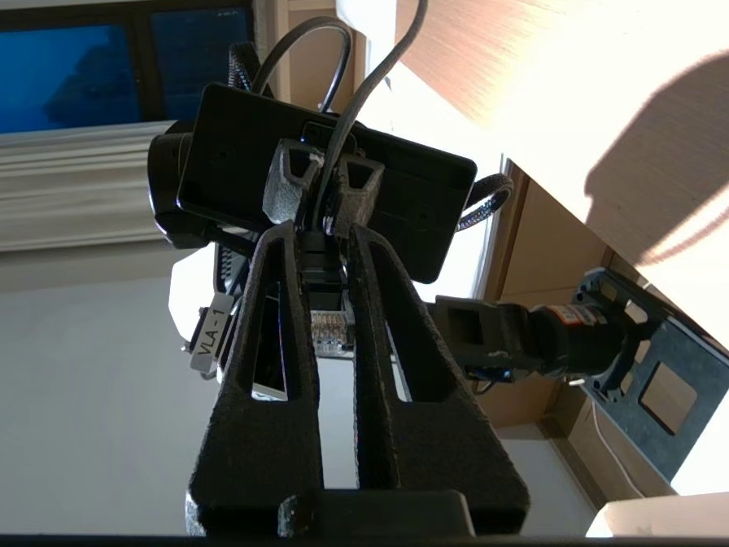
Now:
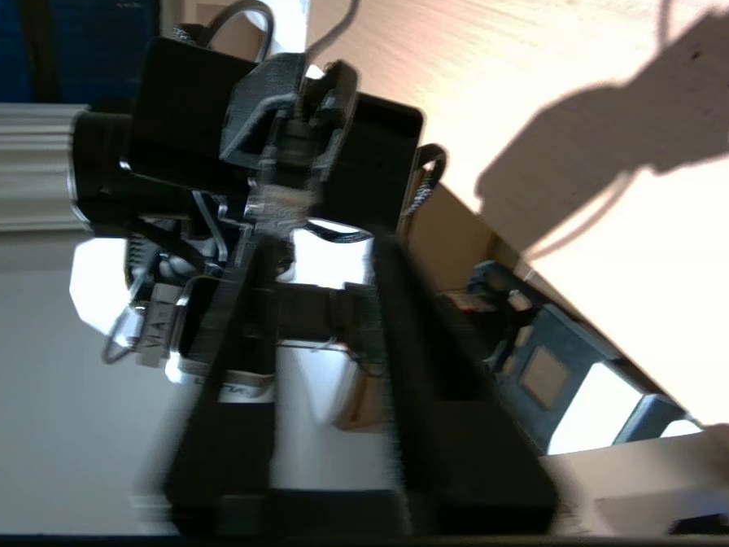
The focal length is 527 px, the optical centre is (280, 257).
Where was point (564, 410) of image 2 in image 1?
[696, 436]
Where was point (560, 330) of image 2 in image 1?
[686, 347]
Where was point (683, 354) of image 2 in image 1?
out of view
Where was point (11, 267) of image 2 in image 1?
[129, 275]
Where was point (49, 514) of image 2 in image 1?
[168, 507]
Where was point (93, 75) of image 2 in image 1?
[195, 90]
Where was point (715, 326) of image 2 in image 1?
out of view
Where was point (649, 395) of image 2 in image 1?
out of view
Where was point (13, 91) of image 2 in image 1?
[124, 113]
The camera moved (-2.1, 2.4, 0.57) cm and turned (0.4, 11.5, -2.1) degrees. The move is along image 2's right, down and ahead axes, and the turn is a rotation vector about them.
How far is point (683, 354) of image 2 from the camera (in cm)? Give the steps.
Match in image 1: out of view, so can't triangulate
Depth ≈ 38.3 cm
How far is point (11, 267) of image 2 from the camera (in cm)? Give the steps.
Match in image 1: (129, 275)
Lens distortion: small
Without the rotation = (129, 275) rotated by (-0.4, -11.5, 2.1) degrees = (5, 272)
Parallax in x = 5 - 11 = -6 px, too small to triangulate
Depth ≈ 243.7 cm
